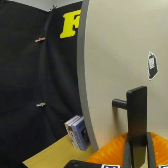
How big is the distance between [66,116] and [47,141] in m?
0.435

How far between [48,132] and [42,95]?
0.450 m

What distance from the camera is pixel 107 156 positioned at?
0.091m

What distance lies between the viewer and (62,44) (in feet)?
3.675

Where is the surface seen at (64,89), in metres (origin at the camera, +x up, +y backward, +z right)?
(-0.057, -1.155, -0.186)

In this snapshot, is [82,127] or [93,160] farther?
[82,127]

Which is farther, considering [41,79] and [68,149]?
[41,79]

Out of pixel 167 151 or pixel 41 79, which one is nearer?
pixel 167 151

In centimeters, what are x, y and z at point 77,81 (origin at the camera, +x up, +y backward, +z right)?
(2.4, -109.5, -6.0)

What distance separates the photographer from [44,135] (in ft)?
3.889

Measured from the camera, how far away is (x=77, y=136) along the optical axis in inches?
27.54

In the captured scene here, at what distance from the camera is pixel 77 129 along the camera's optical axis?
70.0 cm

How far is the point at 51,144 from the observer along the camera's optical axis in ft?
4.011

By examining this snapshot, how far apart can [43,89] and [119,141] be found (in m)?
1.200

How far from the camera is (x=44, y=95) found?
1233mm

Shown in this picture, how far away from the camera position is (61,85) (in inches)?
45.73

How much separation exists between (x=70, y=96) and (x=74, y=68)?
0.291m
